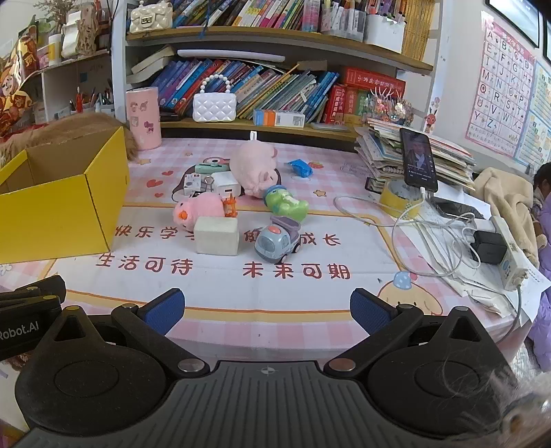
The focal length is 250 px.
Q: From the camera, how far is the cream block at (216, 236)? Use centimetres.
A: Looks like 30.7 centimetres.
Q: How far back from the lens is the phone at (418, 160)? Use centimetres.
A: Approximately 44.9 centimetres.
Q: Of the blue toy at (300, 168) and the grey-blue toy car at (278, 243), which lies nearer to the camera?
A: The grey-blue toy car.
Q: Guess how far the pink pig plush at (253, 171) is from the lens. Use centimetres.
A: Roughly 41.1 centimetres from the viewpoint.
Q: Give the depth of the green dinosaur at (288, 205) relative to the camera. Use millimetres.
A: Roughly 361 millimetres.
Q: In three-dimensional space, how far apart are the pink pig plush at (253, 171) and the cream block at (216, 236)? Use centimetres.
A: Just about 15.1 centimetres.
